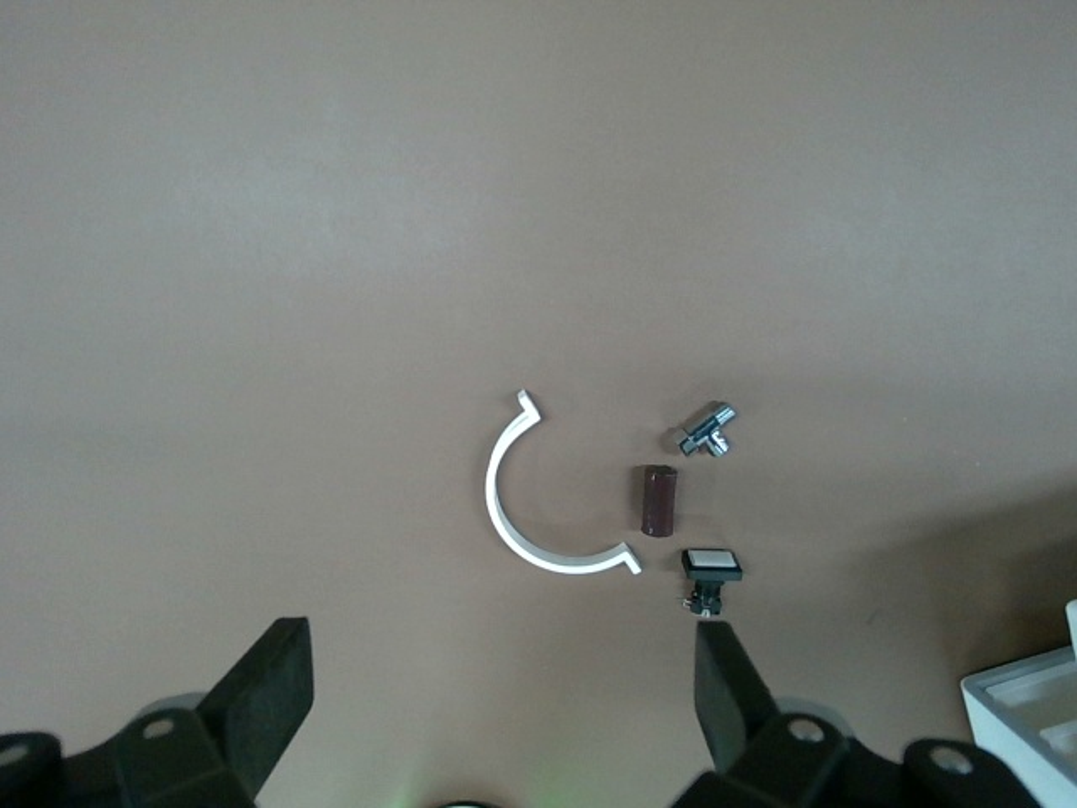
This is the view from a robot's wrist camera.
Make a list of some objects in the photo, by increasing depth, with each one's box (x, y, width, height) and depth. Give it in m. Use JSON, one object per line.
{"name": "white curved plastic hook", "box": [485, 391, 156, 183], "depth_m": 0.580}
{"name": "dark brown cylinder", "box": [641, 465, 37, 72], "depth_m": 0.587}
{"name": "black electronic component", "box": [682, 549, 62, 69], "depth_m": 0.596}
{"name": "white plastic box", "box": [961, 645, 116, 163], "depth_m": 0.614}

